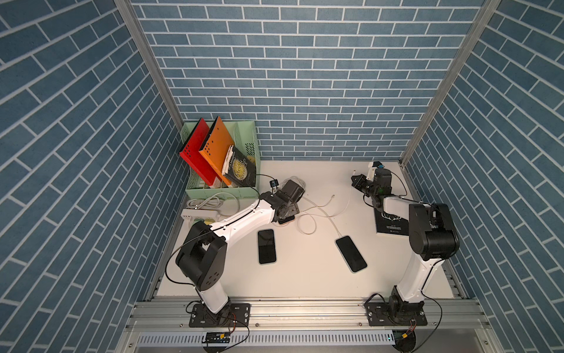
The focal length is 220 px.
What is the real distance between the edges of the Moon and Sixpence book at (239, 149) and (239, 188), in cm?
17.8
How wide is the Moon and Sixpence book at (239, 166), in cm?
18.9
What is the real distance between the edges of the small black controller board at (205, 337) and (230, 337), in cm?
8.6
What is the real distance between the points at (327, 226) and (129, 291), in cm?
77.6
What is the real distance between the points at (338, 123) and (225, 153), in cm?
56.7
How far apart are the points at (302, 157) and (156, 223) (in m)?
0.781
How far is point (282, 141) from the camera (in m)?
1.167
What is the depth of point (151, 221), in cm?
85.5
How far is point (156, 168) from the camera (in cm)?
89.4
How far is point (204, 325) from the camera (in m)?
0.728
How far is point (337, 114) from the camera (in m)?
1.042
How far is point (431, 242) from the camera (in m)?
0.523
